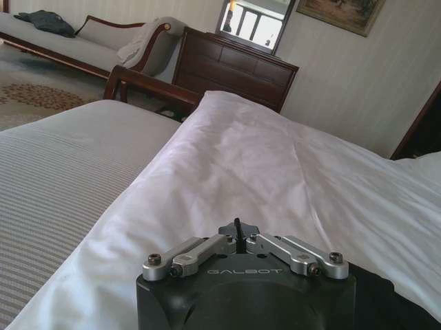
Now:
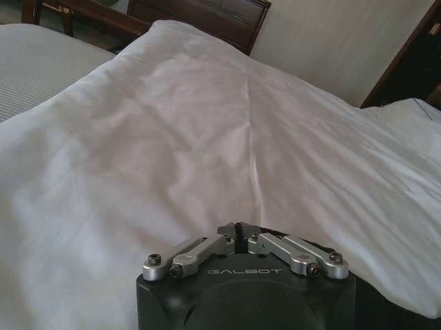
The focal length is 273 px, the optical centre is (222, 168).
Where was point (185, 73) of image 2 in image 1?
[245, 140]
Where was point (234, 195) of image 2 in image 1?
[308, 237]
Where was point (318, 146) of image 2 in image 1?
[361, 198]
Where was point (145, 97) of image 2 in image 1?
[223, 162]
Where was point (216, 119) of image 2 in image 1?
[278, 179]
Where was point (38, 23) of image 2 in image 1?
[114, 98]
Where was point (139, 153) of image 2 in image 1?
[237, 206]
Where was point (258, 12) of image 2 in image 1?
[287, 75]
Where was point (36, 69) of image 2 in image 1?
[122, 137]
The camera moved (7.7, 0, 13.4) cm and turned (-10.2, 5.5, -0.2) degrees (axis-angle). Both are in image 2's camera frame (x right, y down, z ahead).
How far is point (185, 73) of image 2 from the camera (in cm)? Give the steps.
Match in image 1: (245, 140)
Lens distortion: small
Corrected for the turn = (245, 140) rotated by (10.2, -5.5, 0.2) degrees = (219, 90)
Shift in x = 219 - 185 = 34 px
Pixels from centre = 219 - 222 = -3 px
Depth = (focal length * move right - pixels from centre * move ahead) / shift = (273 * 7.7 - (-3) * 13.4) / 34 = (2102.1 - (-40.2)) / 34 = 2142.3 / 34 = 63.0 cm
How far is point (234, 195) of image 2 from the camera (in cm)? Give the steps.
Match in image 1: (308, 237)
Lens distortion: small
Corrected for the turn = (308, 237) rotated by (10.2, -5.5, 0.2) degrees = (278, 186)
Shift in x = 278 - 234 = 44 px
Pixels from centre = 278 - 222 = 56 px
Depth = (focal length * move right - pixels from centre * move ahead) / shift = (273 * 7.7 - 56 * 13.4) / 44 = (2102.1 - 750.4) / 44 = 1351.7 / 44 = 30.7 cm
